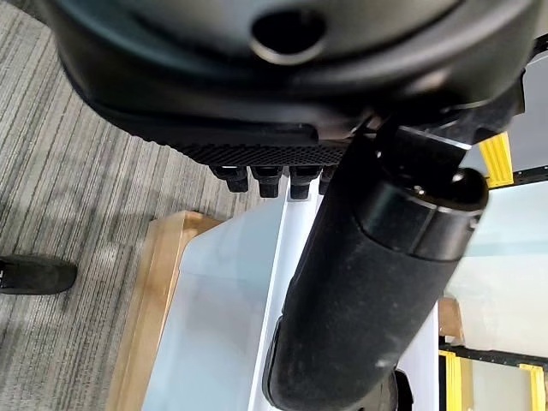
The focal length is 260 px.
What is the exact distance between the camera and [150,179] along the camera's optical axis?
608mm

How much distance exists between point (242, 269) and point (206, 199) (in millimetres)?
461

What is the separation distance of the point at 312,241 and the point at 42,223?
24.38 inches

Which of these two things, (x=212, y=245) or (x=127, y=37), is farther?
(x=212, y=245)

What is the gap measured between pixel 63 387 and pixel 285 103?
673 mm

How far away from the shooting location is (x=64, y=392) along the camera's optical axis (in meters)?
0.468

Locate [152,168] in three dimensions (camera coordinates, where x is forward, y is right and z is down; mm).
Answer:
(615, -315, -112)

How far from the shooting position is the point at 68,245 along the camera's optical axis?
50.1 cm

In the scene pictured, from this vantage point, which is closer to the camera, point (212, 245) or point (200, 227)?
point (212, 245)

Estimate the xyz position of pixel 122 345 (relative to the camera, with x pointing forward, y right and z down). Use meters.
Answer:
(0.530, -0.334, 0.264)

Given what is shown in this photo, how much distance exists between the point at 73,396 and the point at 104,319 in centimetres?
13.7

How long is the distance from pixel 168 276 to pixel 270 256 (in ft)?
1.111

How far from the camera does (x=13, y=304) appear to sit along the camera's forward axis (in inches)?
17.36

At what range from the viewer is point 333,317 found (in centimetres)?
6.2

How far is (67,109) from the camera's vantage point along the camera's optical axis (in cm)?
52.7

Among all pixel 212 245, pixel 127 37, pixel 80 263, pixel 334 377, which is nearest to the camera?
pixel 127 37

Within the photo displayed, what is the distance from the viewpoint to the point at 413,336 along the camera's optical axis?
0.215 ft

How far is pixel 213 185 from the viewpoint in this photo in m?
0.730

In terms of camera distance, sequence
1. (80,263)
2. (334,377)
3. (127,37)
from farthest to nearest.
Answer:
(80,263)
(334,377)
(127,37)

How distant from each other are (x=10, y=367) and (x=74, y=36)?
645 millimetres

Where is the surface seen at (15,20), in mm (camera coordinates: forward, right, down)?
(490, -533, -385)

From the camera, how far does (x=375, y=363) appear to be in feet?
0.219

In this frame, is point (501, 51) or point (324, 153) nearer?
point (501, 51)
